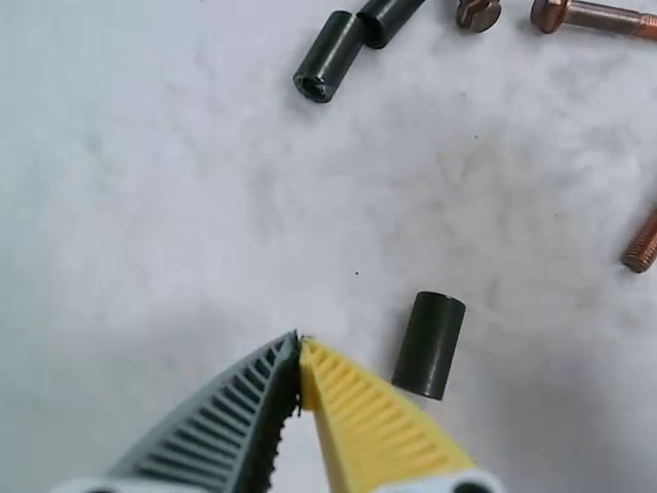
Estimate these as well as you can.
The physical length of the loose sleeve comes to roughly 3.4 centimetres.
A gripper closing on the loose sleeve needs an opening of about 1.7 centimetres.
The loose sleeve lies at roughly 15.4 centimetres from the camera.
